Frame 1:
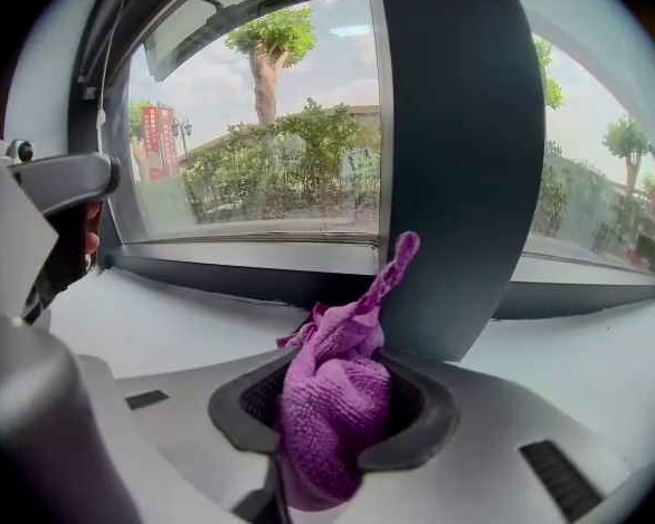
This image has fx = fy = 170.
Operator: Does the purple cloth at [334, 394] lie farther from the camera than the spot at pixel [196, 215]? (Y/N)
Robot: N.
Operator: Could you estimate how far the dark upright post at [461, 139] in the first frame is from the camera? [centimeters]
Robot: Approximately 4.5 cm.
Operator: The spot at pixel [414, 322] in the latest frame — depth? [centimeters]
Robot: Approximately 9.2 cm.
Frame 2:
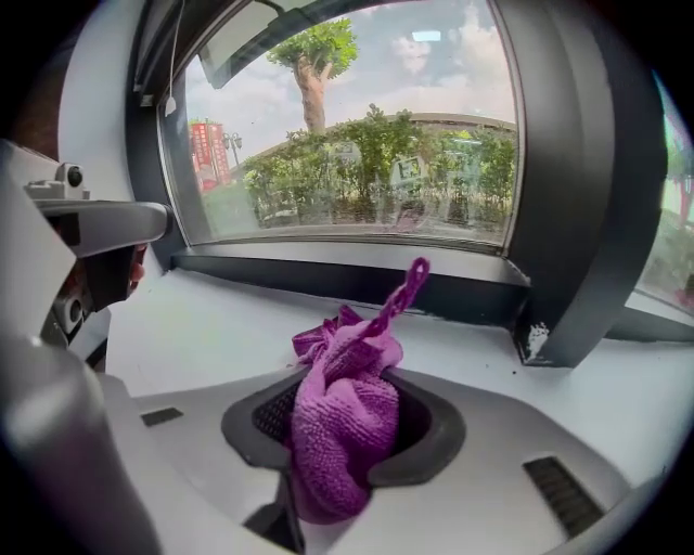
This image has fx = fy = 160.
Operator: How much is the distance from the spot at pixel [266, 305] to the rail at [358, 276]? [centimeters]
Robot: Approximately 13.2 cm.
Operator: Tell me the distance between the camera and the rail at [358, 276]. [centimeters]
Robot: Approximately 16.4 cm.
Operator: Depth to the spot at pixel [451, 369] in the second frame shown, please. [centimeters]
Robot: Approximately 11.0 cm.
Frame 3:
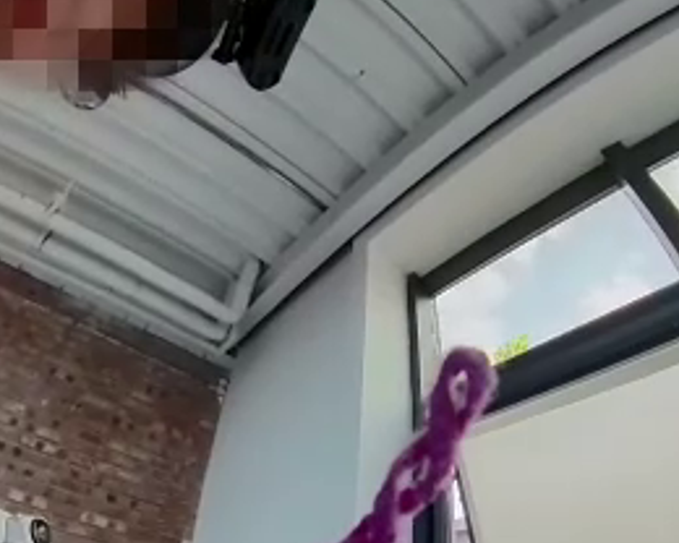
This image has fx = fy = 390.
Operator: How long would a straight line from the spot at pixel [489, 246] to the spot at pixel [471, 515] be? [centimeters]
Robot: Approximately 102.0 cm.
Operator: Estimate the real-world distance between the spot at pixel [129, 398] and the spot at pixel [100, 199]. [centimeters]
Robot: Approximately 101.9 cm.
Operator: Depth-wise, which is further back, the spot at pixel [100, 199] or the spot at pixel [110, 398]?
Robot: The spot at pixel [100, 199].
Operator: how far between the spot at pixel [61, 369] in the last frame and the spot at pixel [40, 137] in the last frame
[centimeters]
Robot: Approximately 109.7 cm.
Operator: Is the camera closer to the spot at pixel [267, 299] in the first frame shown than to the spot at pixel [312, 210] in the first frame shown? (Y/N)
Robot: Y.
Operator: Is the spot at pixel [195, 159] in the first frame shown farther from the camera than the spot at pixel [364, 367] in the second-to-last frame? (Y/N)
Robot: Y.
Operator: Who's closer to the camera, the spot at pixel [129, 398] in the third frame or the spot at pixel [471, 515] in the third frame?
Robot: The spot at pixel [471, 515] in the third frame.
